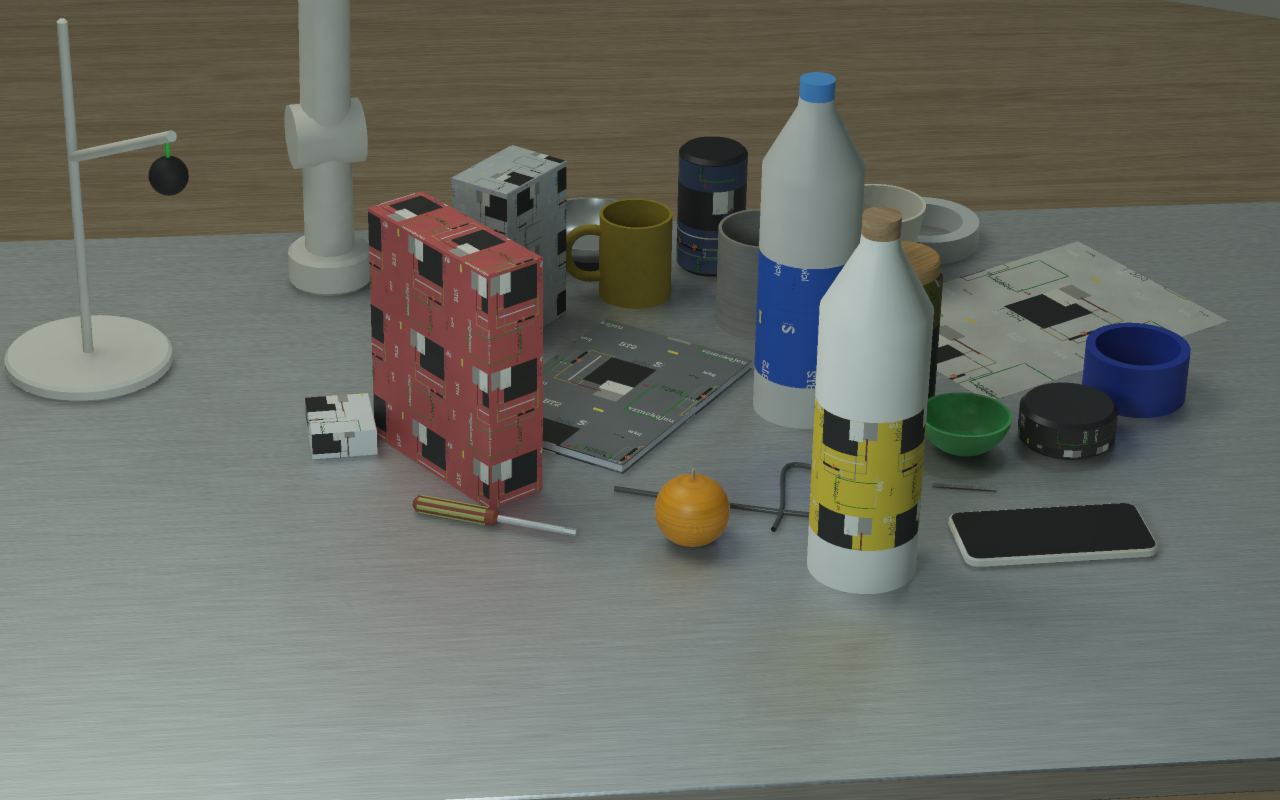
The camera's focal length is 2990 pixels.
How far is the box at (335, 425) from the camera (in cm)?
254.4
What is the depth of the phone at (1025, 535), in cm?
250.7
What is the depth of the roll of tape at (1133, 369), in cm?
261.6
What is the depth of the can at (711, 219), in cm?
286.2
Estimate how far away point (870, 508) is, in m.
2.337
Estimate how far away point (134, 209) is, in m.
4.910
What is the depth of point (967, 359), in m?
2.736
